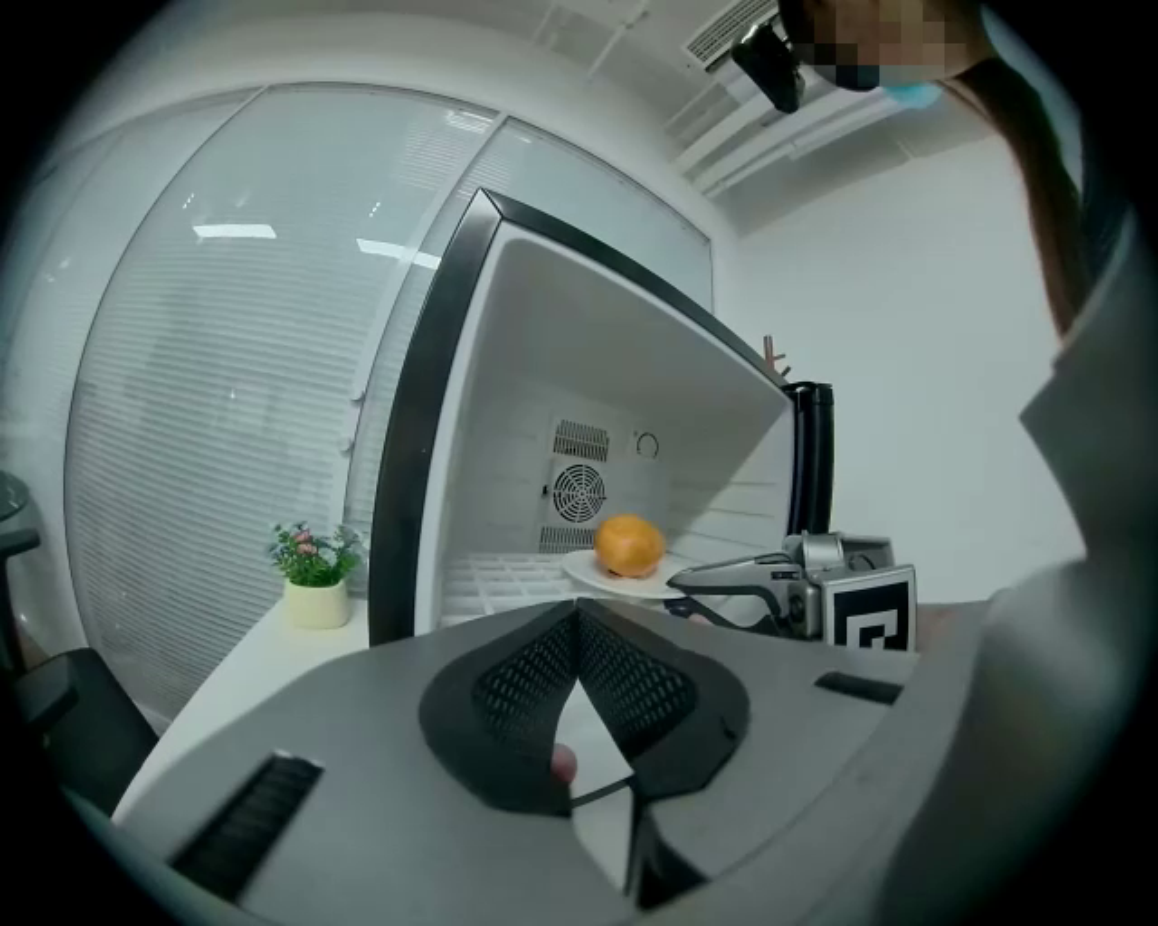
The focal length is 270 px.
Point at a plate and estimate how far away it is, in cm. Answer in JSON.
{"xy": [581, 565], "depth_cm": 25.9}
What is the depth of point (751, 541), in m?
0.313
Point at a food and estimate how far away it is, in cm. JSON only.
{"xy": [628, 545], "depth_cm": 24.6}
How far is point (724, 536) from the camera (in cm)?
34.8
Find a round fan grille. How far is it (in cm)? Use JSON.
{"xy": [576, 492], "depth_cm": 37.2}
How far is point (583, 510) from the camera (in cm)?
37.9
